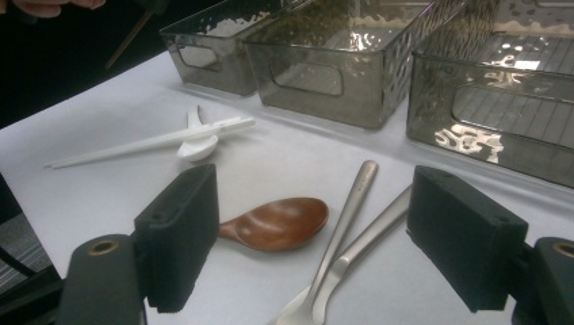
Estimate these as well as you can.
How far away does the fork at x=345, y=226 sit from the point where this was shot?
A: 4.4 centimeters
B: 43.0 centimeters
C: 9.4 centimeters
D: 20.1 centimeters

D

Estimate the real-world distance between the fork at x=345, y=226 and the wooden spoon at x=278, y=224.
A: 4.6 centimeters
B: 2.0 centimeters
C: 3.1 centimeters
D: 7.0 centimeters

A

please estimate depth for the wooden spoon at x=278, y=224
A: 29.0 centimeters
B: 19.6 centimeters

B

